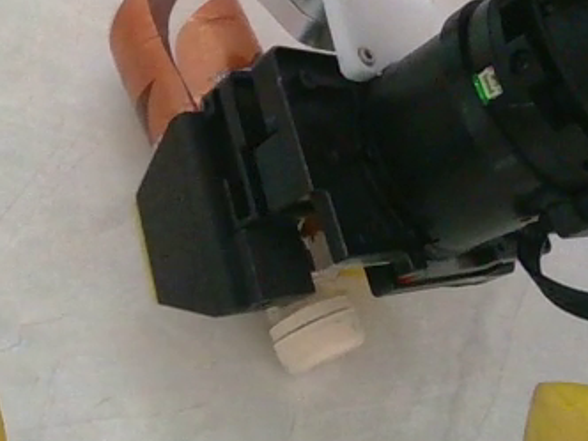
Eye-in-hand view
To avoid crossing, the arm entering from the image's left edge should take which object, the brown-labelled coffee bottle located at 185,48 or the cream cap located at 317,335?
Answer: The brown-labelled coffee bottle
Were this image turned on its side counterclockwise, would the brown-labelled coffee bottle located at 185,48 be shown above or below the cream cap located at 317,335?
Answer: Below
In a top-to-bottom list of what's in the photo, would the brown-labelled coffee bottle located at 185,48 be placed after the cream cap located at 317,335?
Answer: No
